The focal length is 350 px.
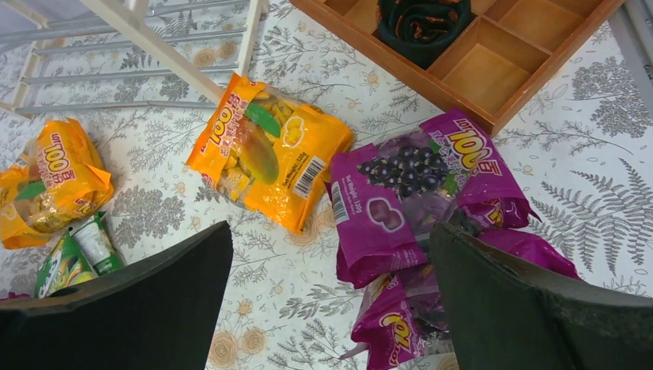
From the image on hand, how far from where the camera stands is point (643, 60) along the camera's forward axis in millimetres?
352

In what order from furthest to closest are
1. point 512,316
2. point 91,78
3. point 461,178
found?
1. point 91,78
2. point 461,178
3. point 512,316

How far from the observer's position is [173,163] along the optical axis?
0.496 m

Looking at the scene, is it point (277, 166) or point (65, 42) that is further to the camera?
point (65, 42)

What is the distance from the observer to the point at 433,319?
0.230 metres

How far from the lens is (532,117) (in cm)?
36.0

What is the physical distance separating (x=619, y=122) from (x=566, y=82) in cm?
6.4

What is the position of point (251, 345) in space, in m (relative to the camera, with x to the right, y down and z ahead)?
(-0.085, 0.184, 0.394)

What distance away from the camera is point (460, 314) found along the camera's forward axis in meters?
0.113

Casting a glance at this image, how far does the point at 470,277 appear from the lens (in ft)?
0.342

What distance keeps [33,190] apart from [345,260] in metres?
0.456

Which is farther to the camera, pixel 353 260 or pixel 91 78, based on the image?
pixel 91 78

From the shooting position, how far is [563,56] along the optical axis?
0.330 metres

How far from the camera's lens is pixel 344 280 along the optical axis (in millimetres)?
292

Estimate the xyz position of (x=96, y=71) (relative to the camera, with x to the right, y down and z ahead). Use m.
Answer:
(-0.400, -0.197, 0.602)

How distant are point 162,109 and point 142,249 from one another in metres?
0.212

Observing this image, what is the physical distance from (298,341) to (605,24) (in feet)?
1.564

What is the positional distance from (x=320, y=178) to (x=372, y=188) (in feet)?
0.274

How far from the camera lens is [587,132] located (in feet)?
1.117

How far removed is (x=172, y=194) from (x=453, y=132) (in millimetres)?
377

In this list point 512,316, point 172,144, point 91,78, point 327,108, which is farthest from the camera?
point 91,78

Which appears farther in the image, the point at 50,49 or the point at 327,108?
the point at 50,49

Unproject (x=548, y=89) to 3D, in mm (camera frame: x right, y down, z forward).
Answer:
(238, -101, 362)
